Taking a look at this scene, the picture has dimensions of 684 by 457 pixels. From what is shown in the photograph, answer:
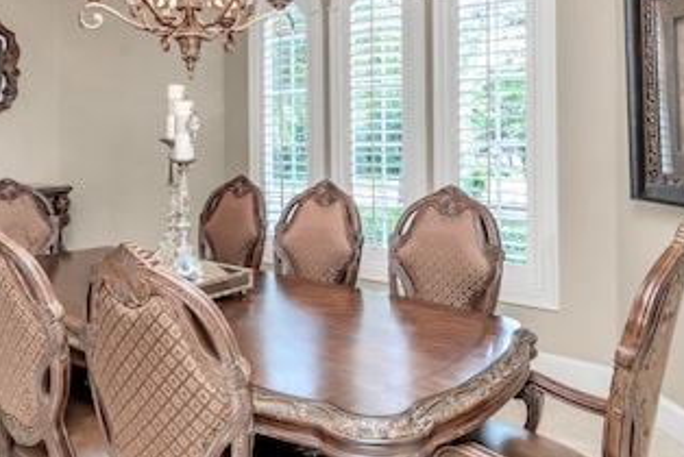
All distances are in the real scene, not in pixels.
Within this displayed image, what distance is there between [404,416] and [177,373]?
0.52 m

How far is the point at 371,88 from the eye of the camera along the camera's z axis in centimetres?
421

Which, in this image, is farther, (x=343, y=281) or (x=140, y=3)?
(x=343, y=281)

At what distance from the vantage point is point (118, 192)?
5097mm

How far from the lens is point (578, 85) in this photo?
3513mm

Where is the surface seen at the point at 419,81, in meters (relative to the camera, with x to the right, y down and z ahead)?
(0.46, -0.91, 3.99)

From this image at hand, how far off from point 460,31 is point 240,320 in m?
2.36

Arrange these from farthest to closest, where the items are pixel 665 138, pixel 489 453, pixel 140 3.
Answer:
pixel 665 138 > pixel 140 3 > pixel 489 453

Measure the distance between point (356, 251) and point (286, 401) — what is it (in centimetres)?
148

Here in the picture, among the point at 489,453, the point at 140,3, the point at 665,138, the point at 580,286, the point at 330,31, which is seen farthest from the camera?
the point at 330,31

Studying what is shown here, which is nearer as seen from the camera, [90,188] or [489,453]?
[489,453]

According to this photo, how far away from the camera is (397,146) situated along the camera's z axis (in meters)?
4.14

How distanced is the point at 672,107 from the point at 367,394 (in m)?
2.11

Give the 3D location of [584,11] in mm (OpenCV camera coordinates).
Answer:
(1251, -1137, 3435)

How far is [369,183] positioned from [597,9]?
1675 mm

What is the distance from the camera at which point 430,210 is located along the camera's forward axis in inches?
113

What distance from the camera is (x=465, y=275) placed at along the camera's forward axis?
8.98 ft

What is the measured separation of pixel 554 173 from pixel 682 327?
95cm

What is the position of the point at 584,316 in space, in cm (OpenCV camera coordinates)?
(125, 44, 370)

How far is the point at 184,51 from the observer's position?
8.43ft

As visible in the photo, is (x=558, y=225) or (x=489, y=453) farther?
(x=558, y=225)

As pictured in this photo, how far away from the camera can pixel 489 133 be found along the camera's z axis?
3.80 m

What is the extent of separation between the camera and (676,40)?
9.51ft
